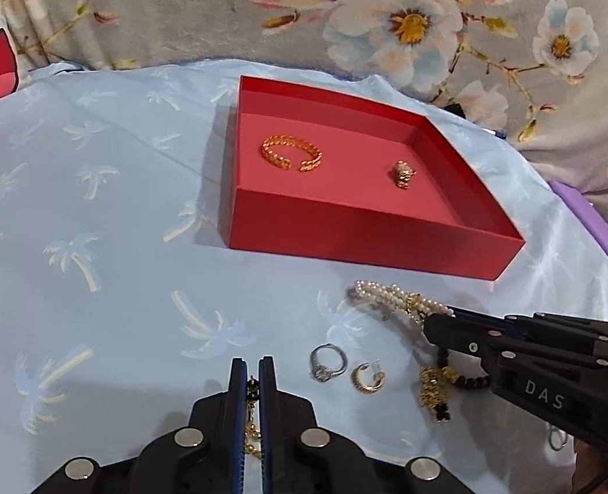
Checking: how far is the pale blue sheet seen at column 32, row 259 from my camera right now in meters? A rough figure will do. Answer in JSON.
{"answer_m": 0.18}
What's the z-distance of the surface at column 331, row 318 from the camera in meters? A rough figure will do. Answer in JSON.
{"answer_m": 0.21}
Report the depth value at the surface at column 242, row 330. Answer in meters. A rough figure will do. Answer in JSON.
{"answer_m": 0.19}
